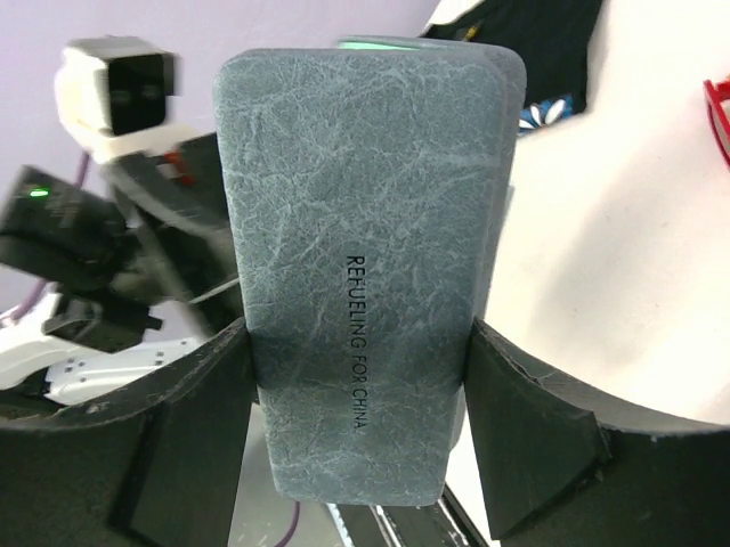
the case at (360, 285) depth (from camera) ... 12 cm
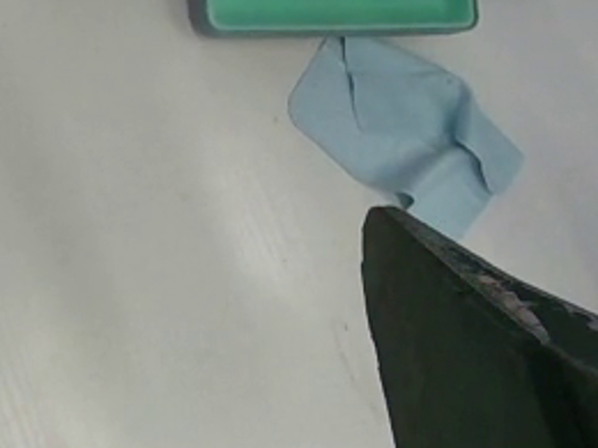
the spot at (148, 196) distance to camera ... 41 cm
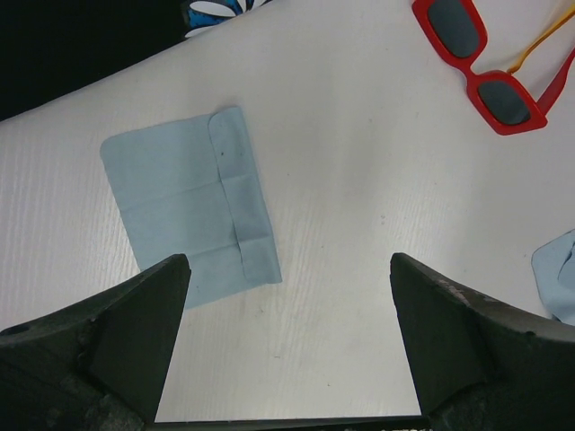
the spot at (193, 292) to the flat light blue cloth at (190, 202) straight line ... 7 cm
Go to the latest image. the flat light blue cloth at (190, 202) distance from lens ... 26 cm
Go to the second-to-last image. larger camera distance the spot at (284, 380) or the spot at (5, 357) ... The spot at (284, 380)
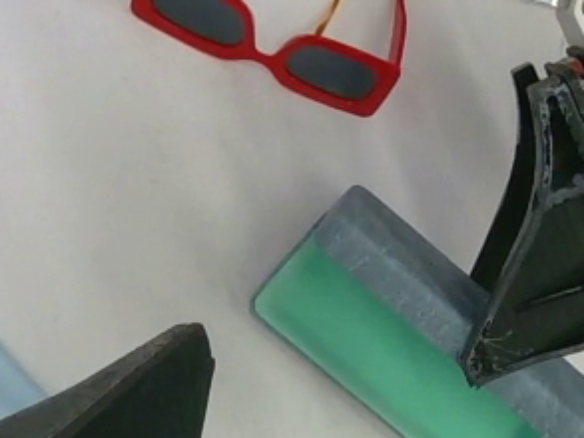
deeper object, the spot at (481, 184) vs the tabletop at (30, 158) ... The spot at (481, 184)
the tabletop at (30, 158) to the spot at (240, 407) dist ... 15 cm
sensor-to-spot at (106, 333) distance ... 37 cm
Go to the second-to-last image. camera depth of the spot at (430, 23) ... 28 cm
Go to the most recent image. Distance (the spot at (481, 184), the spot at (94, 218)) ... 22 cm
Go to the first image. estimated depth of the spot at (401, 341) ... 12 cm
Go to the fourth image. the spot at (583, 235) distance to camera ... 28 cm
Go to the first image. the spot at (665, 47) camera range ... 37 cm
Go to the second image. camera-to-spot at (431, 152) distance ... 51 cm
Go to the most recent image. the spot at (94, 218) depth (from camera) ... 38 cm
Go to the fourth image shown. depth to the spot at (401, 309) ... 31 cm
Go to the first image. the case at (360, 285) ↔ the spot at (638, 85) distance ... 39 cm
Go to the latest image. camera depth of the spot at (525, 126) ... 35 cm
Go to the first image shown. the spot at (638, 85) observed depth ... 38 cm
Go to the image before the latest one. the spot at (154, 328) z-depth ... 11 cm
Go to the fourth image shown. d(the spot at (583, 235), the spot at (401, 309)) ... 8 cm
